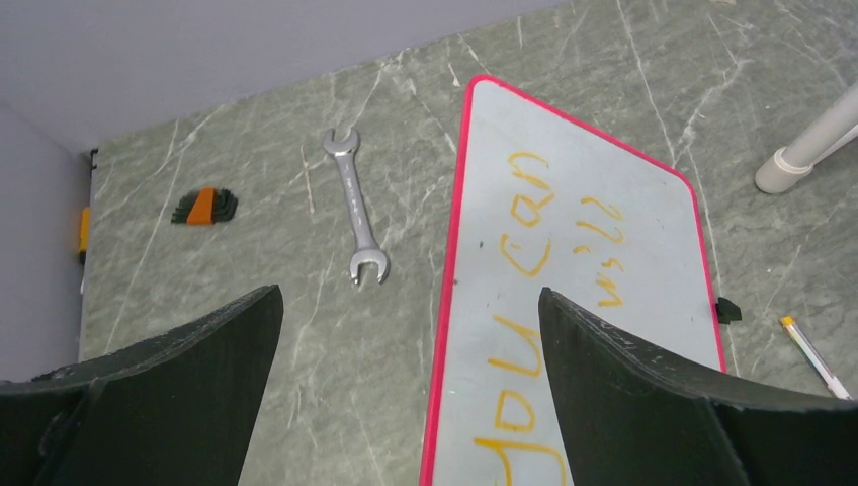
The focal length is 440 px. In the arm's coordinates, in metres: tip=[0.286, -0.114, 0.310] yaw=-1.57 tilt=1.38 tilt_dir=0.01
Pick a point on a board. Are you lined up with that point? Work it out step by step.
Board: at (576, 220)
Where the gripper would land if lowered straight down: (435, 374)
Error right in the image ≈ 0.113 m
Error up in the image ≈ 0.134 m
Image right, in the arm's axes = (cos(yaw), sin(yaw)) = (cos(-1.57), sin(-1.57)) = (0.001, -1.000)
Image up, in the arm's axes = (-sin(yaw), cos(yaw)) = (1.000, 0.001)
Move = error right × image right + error up × image up = 0.113 × (0.001, -1.000) + 0.134 × (1.000, 0.001) = (0.134, -0.113) m
New position = tip + move = (0.286, -0.114) + (0.134, -0.113) = (0.420, -0.227) m
Length of the move = √(0.134² + (-0.113)²) = 0.175 m
Lined up (within 0.02 m)? 0.175 ≥ 0.02, so no
